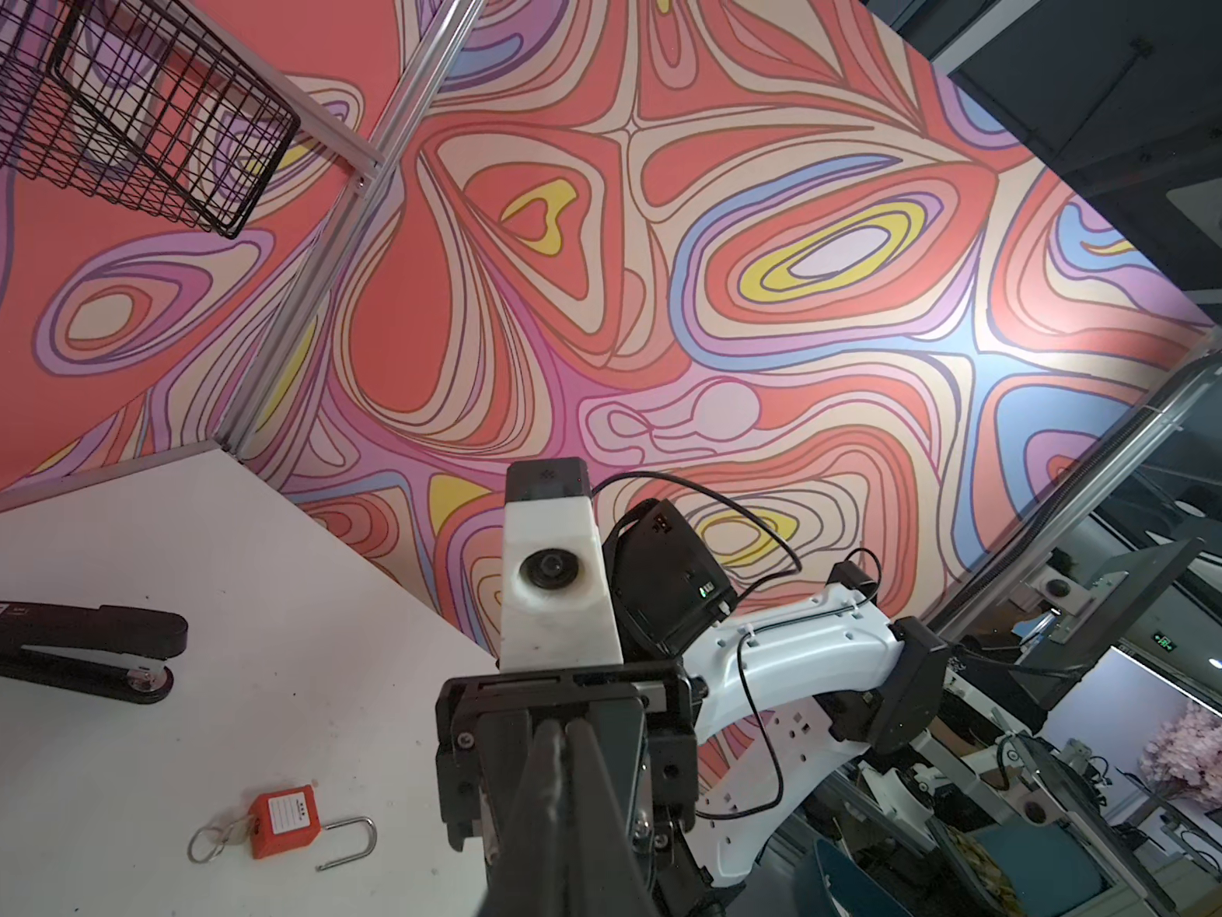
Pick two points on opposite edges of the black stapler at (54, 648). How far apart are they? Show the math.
Real size ≈ 6.1 cm
Edges: (48, 685), (63, 606)
Size in the image = sqrt((63 - 48)^2 + (685 - 606)^2) = 80 px
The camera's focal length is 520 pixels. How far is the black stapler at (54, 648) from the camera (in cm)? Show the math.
Distance from the camera = focal length * real size / size in the image = 520 * 6.1 / 80 = 39.6 cm
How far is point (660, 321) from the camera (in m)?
0.732
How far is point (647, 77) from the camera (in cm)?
67.8
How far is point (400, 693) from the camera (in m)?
0.632
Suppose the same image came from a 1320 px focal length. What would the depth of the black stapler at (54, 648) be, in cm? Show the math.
Distance from the camera = focal length * real size / size in the image = 1320 * 6.1 / 80 = 100.6 cm
